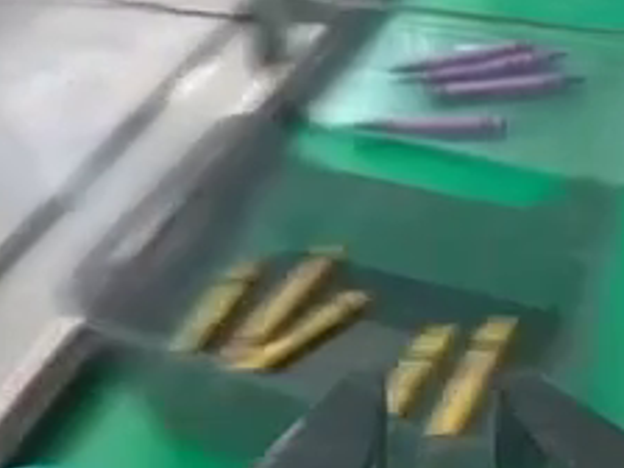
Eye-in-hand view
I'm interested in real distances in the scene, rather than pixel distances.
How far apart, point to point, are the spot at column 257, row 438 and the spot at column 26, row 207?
177.9 cm
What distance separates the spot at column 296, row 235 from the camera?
46.6 cm
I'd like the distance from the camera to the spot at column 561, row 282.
39.3 cm
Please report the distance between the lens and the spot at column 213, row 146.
42.9 cm
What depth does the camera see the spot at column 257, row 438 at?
35.6 cm
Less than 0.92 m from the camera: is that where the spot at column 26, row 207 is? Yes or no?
no
